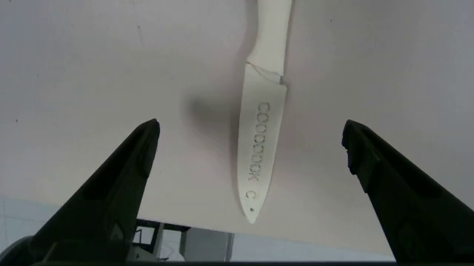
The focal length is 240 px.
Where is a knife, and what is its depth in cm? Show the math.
Location: (264, 93)
Endpoints: (241, 108), (282, 113)
Size in pixels = √((282 - 241)² + (113 - 108)²) = 41 px
True size ≈ 2.5 cm
Depth = focal length × true size / size in pixels = 240 × 2.5 / 41 = 14.6 cm
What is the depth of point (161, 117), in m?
0.15
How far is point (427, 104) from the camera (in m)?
0.15
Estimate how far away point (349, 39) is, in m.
0.14
